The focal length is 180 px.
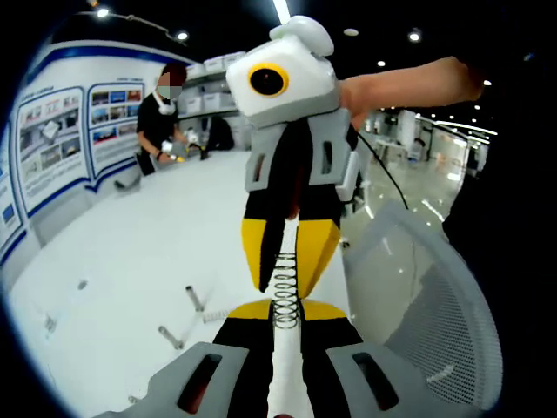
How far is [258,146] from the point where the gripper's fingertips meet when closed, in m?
0.116

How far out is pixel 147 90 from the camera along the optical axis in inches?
64.07

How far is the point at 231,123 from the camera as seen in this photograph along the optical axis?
217.7 centimetres

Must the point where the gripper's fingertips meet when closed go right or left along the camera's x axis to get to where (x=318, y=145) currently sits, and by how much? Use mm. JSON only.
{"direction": "right", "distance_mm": 21}

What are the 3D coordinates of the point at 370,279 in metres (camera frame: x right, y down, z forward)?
(0.163, 0.123, 0.296)

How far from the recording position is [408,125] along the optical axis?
402.9cm

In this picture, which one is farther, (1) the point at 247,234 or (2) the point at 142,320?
(2) the point at 142,320

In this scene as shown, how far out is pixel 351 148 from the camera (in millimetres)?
117

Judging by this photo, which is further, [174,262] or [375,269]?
[174,262]

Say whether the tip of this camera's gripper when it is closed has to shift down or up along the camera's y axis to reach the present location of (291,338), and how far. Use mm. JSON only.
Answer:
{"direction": "down", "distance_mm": 121}

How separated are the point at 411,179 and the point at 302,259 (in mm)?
4630

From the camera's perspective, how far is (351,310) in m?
0.266

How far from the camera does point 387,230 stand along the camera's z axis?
298mm

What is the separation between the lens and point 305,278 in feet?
0.318

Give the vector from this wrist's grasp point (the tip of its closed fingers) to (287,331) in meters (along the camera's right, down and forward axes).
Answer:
(0.005, 0.115, 0.116)

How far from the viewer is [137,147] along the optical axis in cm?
180.0

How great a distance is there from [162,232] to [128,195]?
55.0cm

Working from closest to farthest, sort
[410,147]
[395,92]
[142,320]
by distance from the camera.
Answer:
[395,92] → [142,320] → [410,147]

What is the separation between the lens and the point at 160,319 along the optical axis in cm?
22.2

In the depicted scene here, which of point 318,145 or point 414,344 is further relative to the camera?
point 414,344

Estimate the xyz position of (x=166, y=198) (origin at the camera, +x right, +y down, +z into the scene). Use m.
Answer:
(-0.475, -0.058, 0.657)

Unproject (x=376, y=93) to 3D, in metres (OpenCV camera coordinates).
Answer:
(0.112, -0.142, 0.164)

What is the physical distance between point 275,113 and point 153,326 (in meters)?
0.342

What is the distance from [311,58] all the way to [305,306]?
14.9 cm

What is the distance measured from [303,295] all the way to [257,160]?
100 mm

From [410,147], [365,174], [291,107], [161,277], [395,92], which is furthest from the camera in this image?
[410,147]

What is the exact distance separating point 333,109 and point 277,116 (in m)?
0.043
